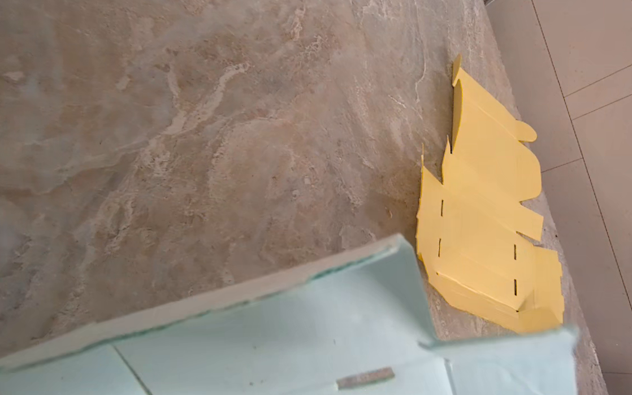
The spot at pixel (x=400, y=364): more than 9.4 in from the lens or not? No
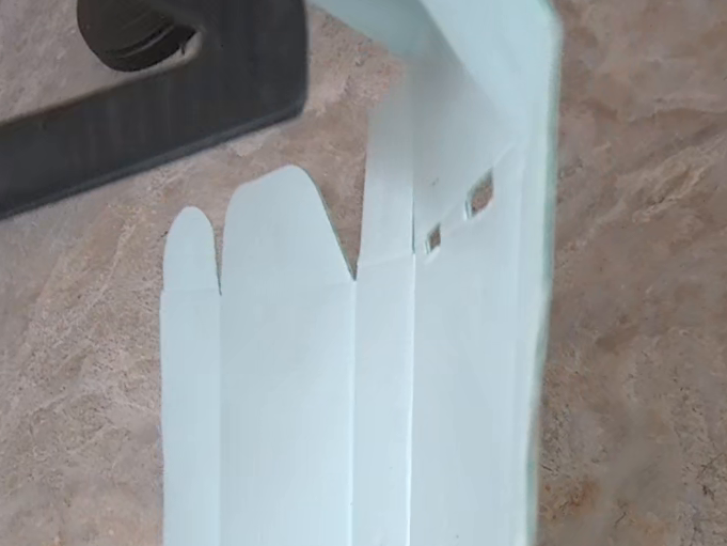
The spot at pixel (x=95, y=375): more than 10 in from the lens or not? Yes
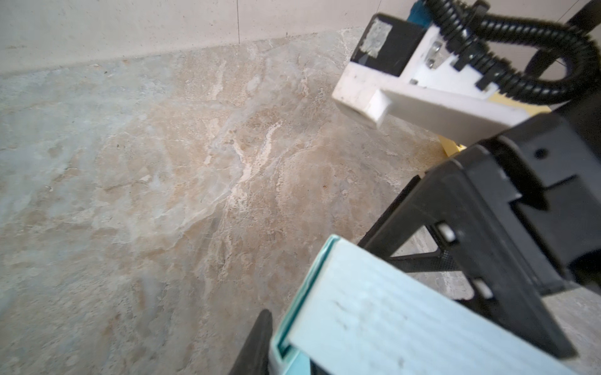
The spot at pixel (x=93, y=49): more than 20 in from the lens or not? No
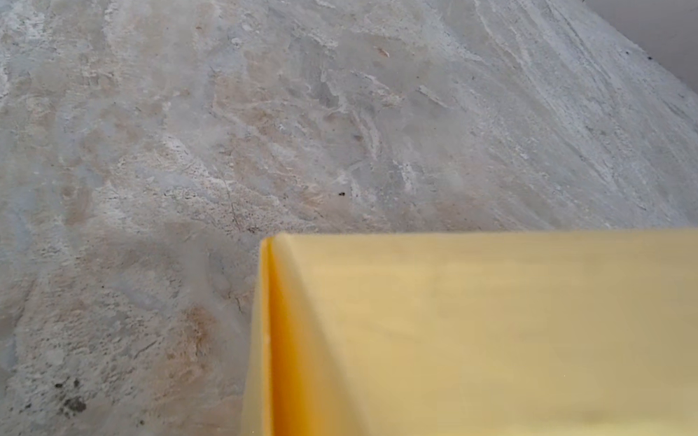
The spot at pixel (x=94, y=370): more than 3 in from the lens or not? Yes
